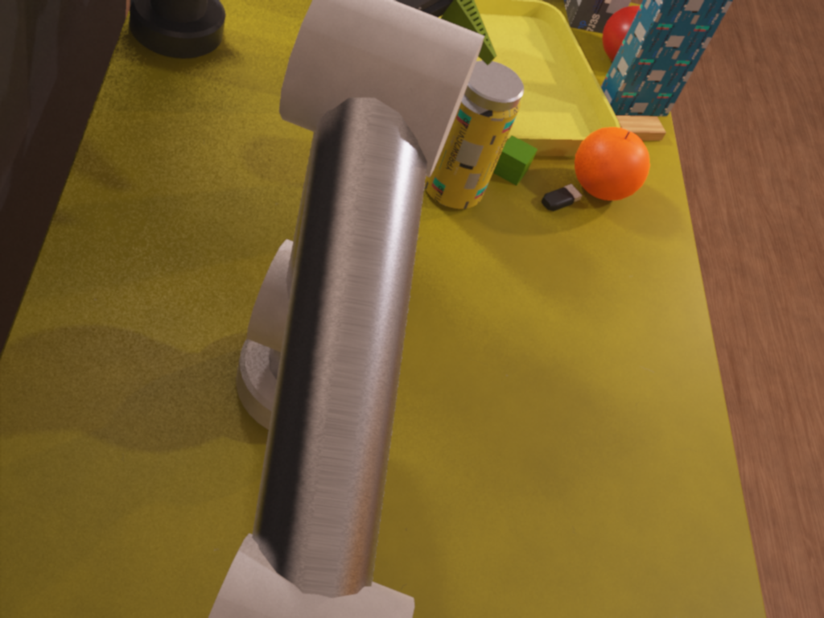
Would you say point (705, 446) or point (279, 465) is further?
point (705, 446)

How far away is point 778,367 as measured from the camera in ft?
6.897

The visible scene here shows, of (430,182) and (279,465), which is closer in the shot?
(279,465)

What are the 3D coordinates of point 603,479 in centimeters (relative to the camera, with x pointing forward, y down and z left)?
(92.9, 15.3, -17.2)

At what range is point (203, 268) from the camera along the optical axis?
0.967m

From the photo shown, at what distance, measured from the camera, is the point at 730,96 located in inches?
105.61

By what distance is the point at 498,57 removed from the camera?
1289 mm

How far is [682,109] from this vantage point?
8.499 ft

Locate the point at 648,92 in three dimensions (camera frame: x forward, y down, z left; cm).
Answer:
(126.1, -26.3, -28.9)

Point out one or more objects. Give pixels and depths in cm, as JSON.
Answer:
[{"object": "cube", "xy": [514, 160], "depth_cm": 112.9}, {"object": "plug", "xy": [561, 198], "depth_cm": 113.5}]

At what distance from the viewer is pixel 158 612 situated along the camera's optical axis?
2.478ft

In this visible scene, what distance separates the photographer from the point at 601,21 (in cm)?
137.2

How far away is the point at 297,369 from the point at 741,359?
171.1 centimetres

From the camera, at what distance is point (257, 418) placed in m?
0.870

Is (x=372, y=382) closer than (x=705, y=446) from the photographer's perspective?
Yes

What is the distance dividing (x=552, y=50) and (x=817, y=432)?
3.557 ft

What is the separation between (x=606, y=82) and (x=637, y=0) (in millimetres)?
1743

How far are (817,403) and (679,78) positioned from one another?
105.5 centimetres
